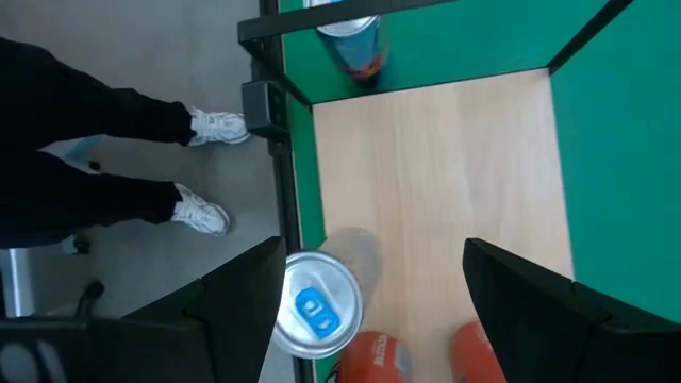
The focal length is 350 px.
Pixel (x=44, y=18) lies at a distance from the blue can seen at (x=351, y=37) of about 1.816m.
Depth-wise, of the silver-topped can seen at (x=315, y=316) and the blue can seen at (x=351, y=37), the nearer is the silver-topped can.
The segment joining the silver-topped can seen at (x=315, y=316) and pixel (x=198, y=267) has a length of 1.202m.
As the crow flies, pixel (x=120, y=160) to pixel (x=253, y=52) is 1.379m.
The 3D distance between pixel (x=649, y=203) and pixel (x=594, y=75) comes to 0.121m.
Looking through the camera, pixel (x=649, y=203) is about 0.291m away.
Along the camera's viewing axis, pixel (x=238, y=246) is 1.215m out.
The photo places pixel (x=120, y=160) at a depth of 1.310m.
